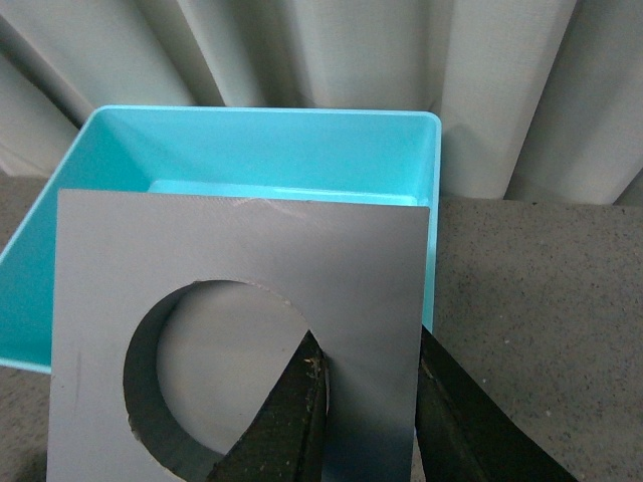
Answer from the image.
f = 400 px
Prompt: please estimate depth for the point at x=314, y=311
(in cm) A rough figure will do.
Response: 9 centimetres

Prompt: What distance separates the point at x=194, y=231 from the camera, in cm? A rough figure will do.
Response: 9 centimetres

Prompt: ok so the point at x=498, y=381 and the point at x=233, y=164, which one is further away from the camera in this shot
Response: The point at x=233, y=164

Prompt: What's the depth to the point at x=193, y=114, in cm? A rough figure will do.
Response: 37 centimetres

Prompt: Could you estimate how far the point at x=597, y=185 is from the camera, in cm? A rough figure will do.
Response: 36 centimetres

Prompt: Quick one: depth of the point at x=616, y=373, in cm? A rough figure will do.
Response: 30 centimetres

